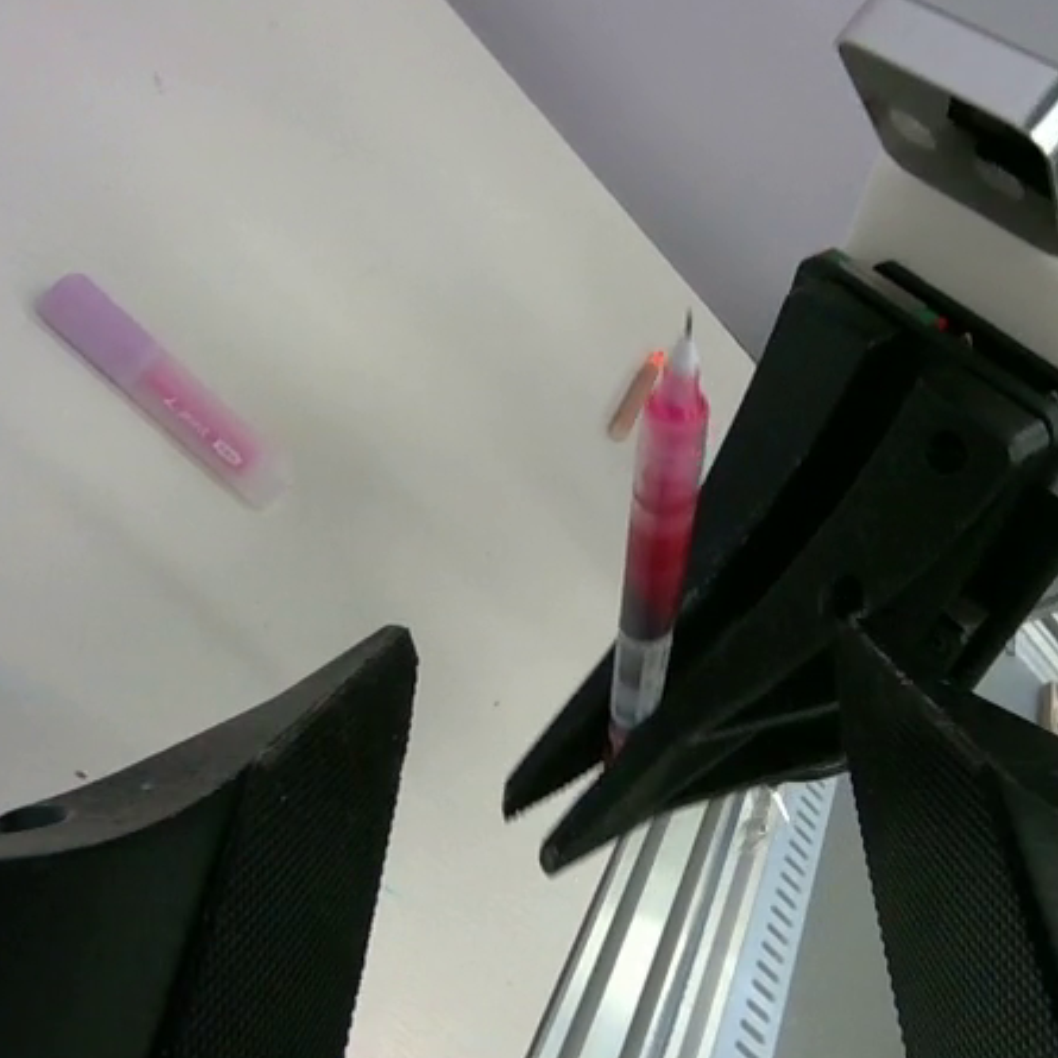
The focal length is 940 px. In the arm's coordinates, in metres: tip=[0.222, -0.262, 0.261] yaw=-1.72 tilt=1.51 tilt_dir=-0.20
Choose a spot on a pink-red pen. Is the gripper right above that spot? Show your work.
Pink-red pen: at (676, 414)
Spot straight below the gripper: (140, 916)
Error right in the picture: about -0.019 m (measured in the arm's xy plane; from this camera angle, the point appears right of the landing spot)
Error up in the picture: about 0.013 m
Picture right, in the arm's axes = (cos(yaw), sin(yaw)) = (cos(-1.72), sin(-1.72)) = (-0.149, -0.989)
Picture up, in the arm's axes = (-sin(yaw), cos(yaw)) = (0.989, -0.149)
Move = error right * picture right + error up * picture up = -0.019 * (-0.149, -0.989) + 0.013 * (0.989, -0.149) = (0.016, 0.017) m
New position = tip + move = (0.222, -0.262) + (0.016, 0.017) = (0.238, -0.245) m
Length of the move = sqrt(0.016^2 + 0.017^2) = 0.023 m
Lined up (within 0.02 m)? 0.023 >= 0.02, so no
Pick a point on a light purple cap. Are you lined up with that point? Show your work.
Light purple cap: at (74, 307)
Spot straight below the gripper: (140, 916)
Error right in the picture: about -0.092 m
Error up in the picture: about 0.213 m
Picture right, in the arm's axes = (cos(yaw), sin(yaw)) = (cos(-1.72), sin(-1.72)) = (-0.149, -0.989)
Picture up, in the arm's axes = (-sin(yaw), cos(yaw)) = (0.989, -0.149)
Move = error right * picture right + error up * picture up = -0.092 * (-0.149, -0.989) + 0.213 * (0.989, -0.149) = (0.224, 0.059) m
New position = tip + move = (0.222, -0.262) + (0.224, 0.059) = (0.446, -0.203) m
Length of the move = sqrt(0.224^2 + 0.059^2) = 0.232 m
Lined up (within 0.02 m)? 0.232 >= 0.02, so no
